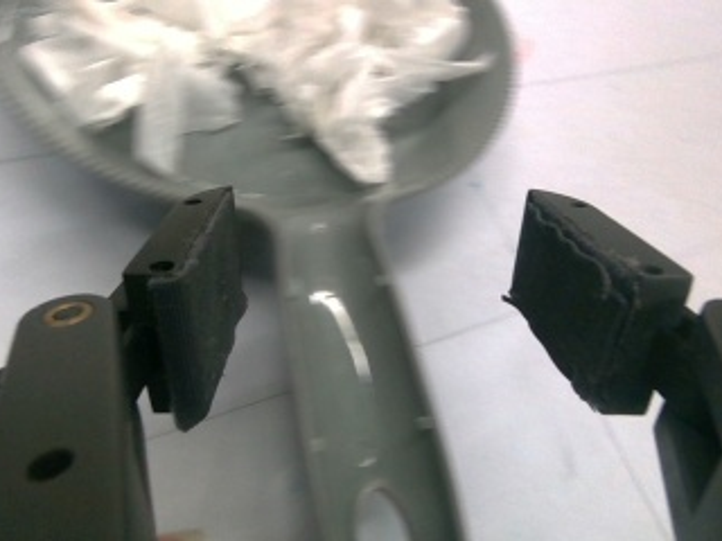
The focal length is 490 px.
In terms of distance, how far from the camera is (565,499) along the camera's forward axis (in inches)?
5.51

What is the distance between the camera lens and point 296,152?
137mm

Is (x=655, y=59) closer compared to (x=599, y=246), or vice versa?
(x=599, y=246)

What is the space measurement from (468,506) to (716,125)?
0.701 ft

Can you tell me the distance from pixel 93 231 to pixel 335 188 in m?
0.073

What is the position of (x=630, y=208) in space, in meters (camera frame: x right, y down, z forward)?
(0.106, -0.025, 0.195)

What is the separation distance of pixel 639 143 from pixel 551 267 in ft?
0.510

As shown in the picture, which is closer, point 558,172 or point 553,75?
point 558,172

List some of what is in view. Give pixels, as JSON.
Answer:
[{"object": "scraps", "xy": [301, 57]}]

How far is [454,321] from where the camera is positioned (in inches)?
6.19

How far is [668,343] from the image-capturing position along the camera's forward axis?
74mm

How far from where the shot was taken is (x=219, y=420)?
12.8 cm

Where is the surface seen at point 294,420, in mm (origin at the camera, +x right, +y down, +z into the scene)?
(-18, 41, 132)

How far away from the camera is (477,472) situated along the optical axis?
13.7 centimetres

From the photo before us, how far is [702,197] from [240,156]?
0.191 meters

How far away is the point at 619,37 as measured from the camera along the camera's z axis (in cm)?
24.5

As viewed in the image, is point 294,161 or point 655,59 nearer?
point 294,161

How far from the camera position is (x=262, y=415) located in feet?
0.428
